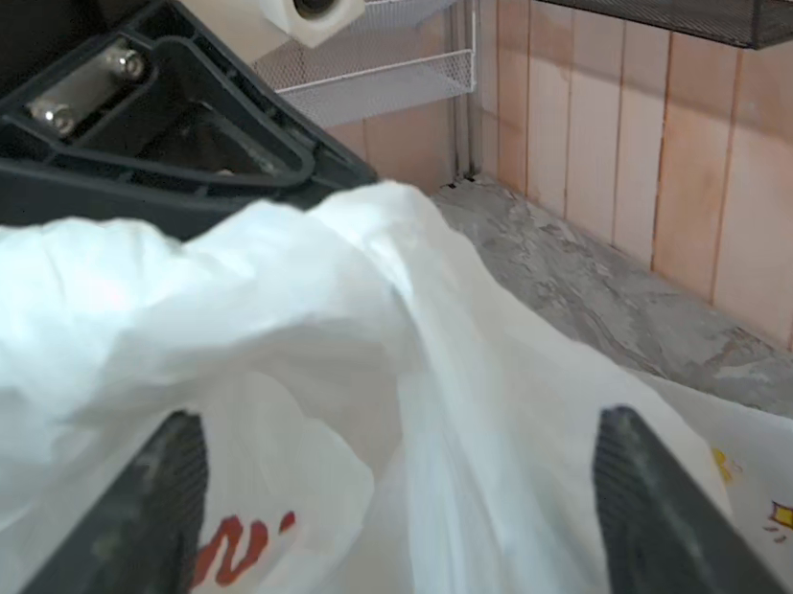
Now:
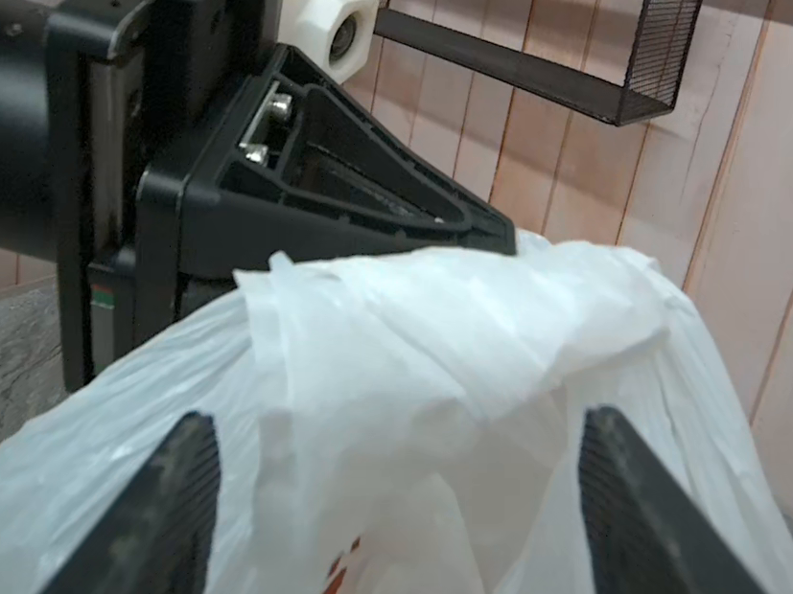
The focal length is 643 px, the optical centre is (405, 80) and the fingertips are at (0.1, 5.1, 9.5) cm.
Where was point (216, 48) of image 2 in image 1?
[33, 10]
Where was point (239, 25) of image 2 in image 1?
out of view
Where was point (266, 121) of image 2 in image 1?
[101, 79]
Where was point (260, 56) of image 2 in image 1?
[113, 14]
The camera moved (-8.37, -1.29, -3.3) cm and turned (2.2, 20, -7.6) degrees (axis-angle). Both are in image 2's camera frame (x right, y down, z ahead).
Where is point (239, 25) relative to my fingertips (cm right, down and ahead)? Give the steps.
Match in image 1: out of view, so can't triangulate
Depth by eye ≈ 16.7 cm
Right of the camera = (x - centre x) · depth / focal length = (239 - 405) · 16.7 / 643 = -4.3 cm
Down from the camera = (y - centre y) · depth / focal length = (25 - 80) · 16.7 / 643 = -1.4 cm
From the fingertips = (right, down, depth) - fingertips = (-4.3, -1.4, 16.7) - (0.1, 5.1, 9.5) = (-4.4, -6.5, 7.2) cm
Between the fingers? no
